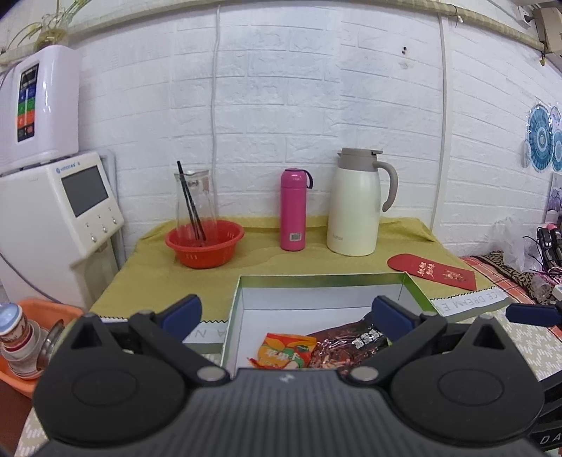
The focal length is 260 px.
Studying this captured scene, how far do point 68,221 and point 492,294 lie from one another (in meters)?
0.919

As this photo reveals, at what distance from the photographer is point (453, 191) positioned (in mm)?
737

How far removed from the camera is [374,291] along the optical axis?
0.419 meters

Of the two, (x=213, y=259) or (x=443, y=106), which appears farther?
(x=443, y=106)

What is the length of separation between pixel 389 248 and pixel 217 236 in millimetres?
452

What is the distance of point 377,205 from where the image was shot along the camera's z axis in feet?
1.978

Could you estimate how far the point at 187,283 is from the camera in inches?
19.22

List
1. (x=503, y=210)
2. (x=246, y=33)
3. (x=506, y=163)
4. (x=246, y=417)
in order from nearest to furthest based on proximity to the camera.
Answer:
(x=246, y=417) → (x=246, y=33) → (x=506, y=163) → (x=503, y=210)

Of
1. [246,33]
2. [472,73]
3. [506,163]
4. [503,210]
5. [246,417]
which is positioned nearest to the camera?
[246,417]

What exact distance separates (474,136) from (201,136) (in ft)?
2.794

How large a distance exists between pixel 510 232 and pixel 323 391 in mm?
1145

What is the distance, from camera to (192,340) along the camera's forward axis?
34.3cm

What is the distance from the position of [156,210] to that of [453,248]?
99.0 centimetres

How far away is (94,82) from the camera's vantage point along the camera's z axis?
0.483 m

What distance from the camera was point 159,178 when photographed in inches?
24.45

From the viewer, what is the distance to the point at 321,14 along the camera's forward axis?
50.9cm

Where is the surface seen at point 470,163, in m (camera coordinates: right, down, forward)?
(0.610, -0.239, 0.709)

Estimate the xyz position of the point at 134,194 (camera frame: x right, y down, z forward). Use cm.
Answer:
(-42.7, -10.7, 62.4)

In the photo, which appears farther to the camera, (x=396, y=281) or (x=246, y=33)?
(x=246, y=33)

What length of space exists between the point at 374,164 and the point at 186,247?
17.79 inches

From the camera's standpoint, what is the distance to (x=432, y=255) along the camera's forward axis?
0.632 metres

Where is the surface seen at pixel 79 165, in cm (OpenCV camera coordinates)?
(-49.5, -16.1, 45.1)

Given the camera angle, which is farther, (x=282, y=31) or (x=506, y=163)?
(x=506, y=163)
